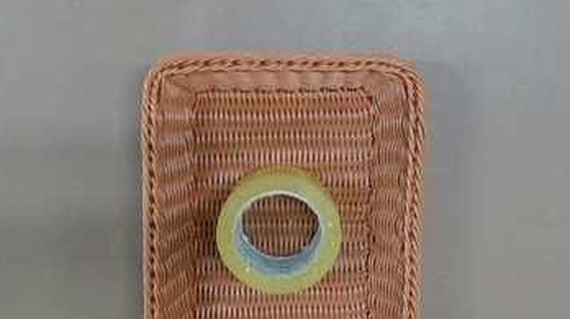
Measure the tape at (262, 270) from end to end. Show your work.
Real size: about 11.4 cm
Endpoints: (279, 167), (279, 292)
Size in pixels = 292 - 167 = 125 px
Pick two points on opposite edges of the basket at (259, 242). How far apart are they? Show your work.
Real size: about 24.4 cm
Endpoints: (144, 242), (420, 242)
Size in pixels = 420 - 144 = 276 px
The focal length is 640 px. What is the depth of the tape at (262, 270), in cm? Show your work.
Depth = focal length * real size / size in pixels = 640 * 11.4 / 125 = 58.4 cm
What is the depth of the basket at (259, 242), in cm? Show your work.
Depth = focal length * real size / size in pixels = 640 * 24.4 / 276 = 56.6 cm
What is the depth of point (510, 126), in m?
0.610
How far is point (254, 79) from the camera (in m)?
0.581
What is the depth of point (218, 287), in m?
0.621
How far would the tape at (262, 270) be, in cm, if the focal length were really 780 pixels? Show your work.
Depth = focal length * real size / size in pixels = 780 * 11.4 / 125 = 71.1 cm
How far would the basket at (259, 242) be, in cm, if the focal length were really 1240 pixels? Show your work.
Depth = focal length * real size / size in pixels = 1240 * 24.4 / 276 = 109.6 cm
